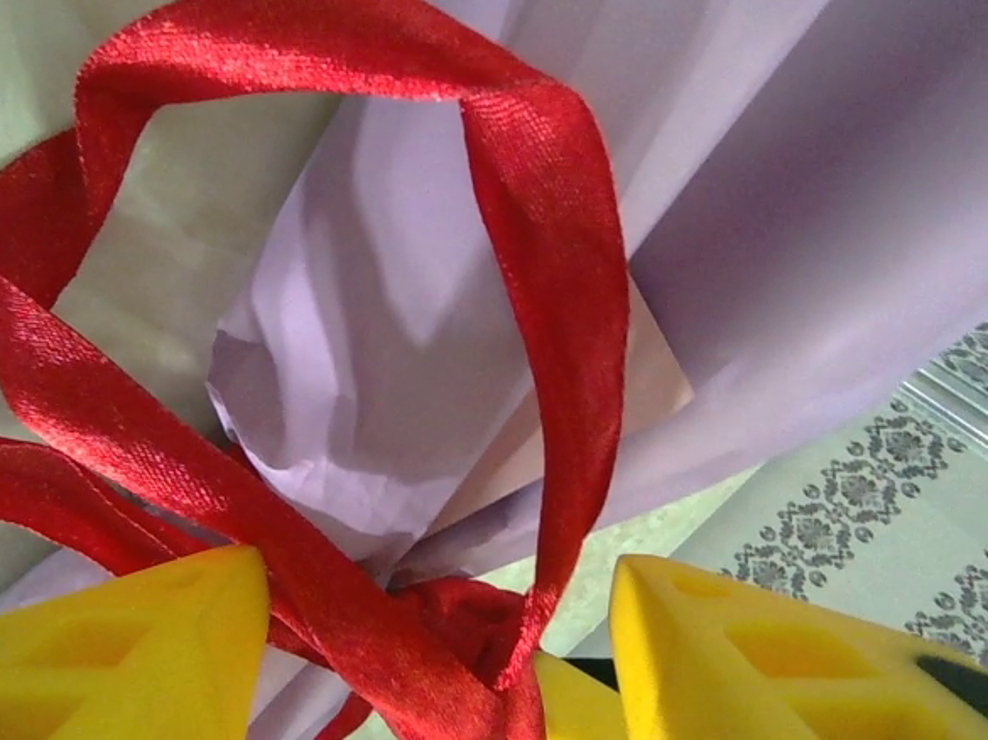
Gripper direction (vertical, image) to get closer to the paper at (x=416, y=318): up.
Best lateral move for the gripper to clear the ribbon at (x=549, y=267): left.
To get to the spot where the ribbon at (x=549, y=267) is, the paper at (x=416, y=318) should go, by the camera's axes, 1.7 cm right, 0.6 cm up and 1.8 cm back.
